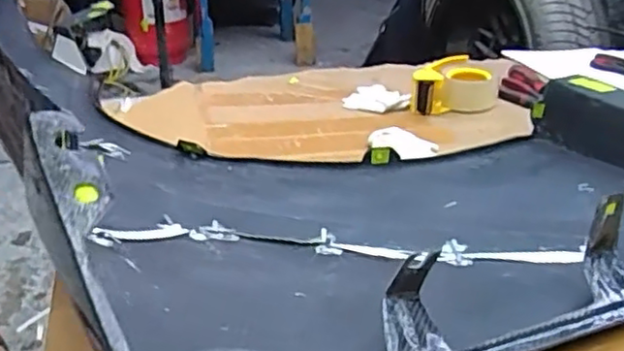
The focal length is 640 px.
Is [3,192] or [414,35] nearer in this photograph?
[3,192]

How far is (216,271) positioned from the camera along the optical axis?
523 mm

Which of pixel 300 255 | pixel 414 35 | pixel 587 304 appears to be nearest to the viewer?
pixel 587 304

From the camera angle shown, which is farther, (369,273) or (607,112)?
(607,112)

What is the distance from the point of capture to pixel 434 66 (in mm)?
1017

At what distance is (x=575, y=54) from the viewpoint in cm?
129.9

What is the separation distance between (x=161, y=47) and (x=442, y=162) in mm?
2142

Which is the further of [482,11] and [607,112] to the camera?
[482,11]

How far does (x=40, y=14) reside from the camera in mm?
2546

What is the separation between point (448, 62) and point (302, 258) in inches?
23.19

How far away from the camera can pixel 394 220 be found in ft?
2.196

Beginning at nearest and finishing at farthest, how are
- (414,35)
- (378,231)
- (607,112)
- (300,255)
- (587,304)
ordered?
(587,304)
(300,255)
(378,231)
(607,112)
(414,35)

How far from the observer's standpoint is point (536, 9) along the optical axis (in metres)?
1.614

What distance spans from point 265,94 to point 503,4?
3.596ft

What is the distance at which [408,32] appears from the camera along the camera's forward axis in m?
2.189

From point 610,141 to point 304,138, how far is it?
1.291ft

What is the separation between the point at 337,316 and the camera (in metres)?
0.486

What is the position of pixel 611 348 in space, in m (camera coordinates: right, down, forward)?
(0.241, 0.139, 0.519)

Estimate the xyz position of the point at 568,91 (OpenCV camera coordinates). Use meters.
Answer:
(0.328, -0.107, 0.826)

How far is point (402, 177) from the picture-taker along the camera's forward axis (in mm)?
776

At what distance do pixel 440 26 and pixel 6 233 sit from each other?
141.0 cm

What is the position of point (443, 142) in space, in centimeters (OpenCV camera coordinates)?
(18.5, -4.7, 90.7)

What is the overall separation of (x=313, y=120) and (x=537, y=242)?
1.415ft
